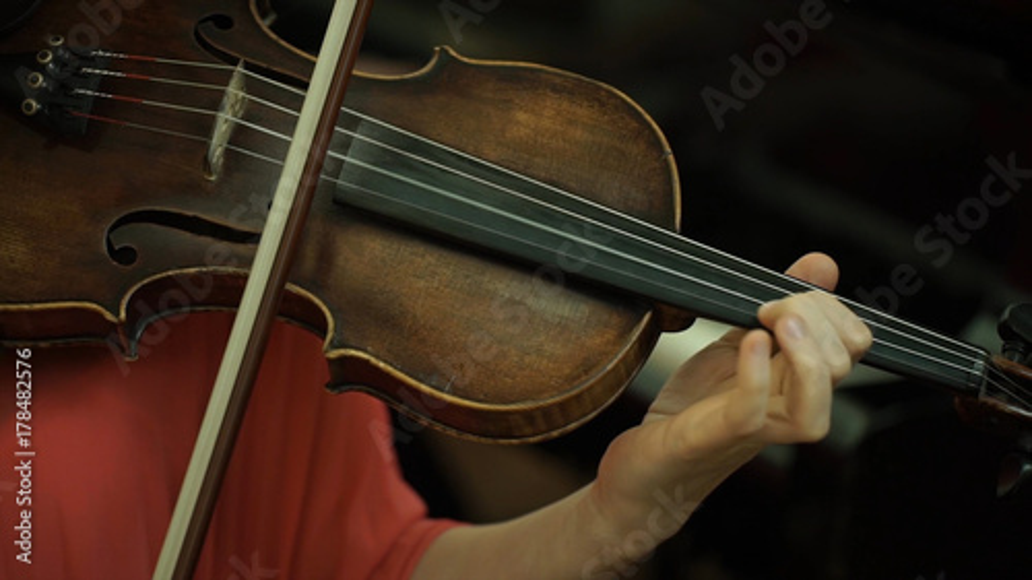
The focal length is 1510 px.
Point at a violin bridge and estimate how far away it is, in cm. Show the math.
Position in the image: (226, 122)
Opposite edges: (209, 178), (242, 62)
Apparent span = sqrt((242 - 209)**2 + (178 - 62)**2) = 121 px
Real span ~ 4.2 cm
Distance from the camera = focal length * real span / apparent span = 1510 * 4.2 / 121 = 52.4 cm
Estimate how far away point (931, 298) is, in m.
0.661
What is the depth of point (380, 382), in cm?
50.0
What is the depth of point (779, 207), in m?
0.675
